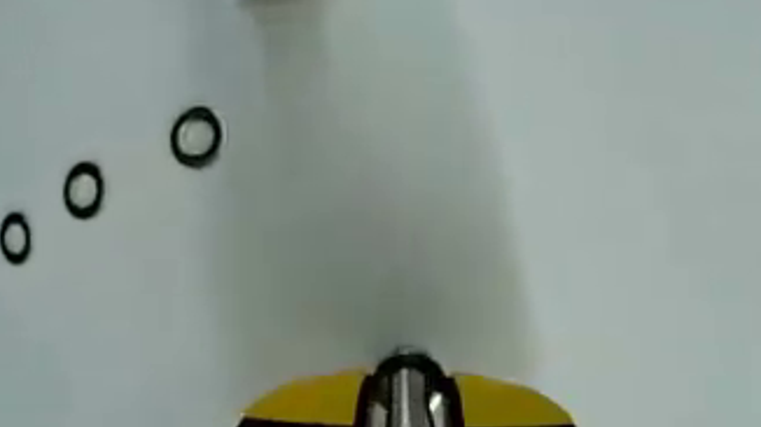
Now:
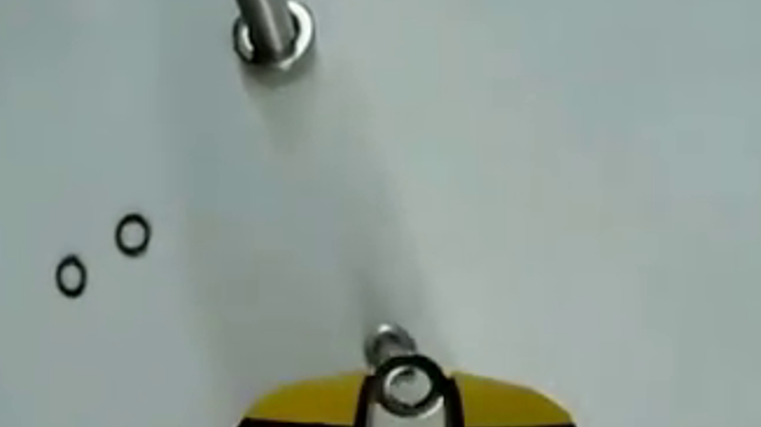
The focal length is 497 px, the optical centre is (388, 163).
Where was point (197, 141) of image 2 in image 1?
[173, 67]
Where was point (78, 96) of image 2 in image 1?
[46, 15]
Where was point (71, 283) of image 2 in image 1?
[21, 241]
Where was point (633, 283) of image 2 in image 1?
[724, 294]
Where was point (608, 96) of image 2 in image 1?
[710, 46]
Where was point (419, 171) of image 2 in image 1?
[463, 121]
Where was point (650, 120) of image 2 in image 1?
[757, 83]
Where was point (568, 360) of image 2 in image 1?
[633, 390]
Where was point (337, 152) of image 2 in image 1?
[353, 88]
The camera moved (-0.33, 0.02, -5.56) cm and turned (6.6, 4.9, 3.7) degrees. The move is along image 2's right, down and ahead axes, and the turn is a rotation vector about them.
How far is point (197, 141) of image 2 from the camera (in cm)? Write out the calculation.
Same point in image 1: (173, 67)
Lens distortion: too large to triangulate
Depth ≈ 20.5 cm
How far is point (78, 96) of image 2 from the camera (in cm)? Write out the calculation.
Same point in image 1: (46, 15)
Lens distortion: too large to triangulate
Depth ≈ 20.9 cm
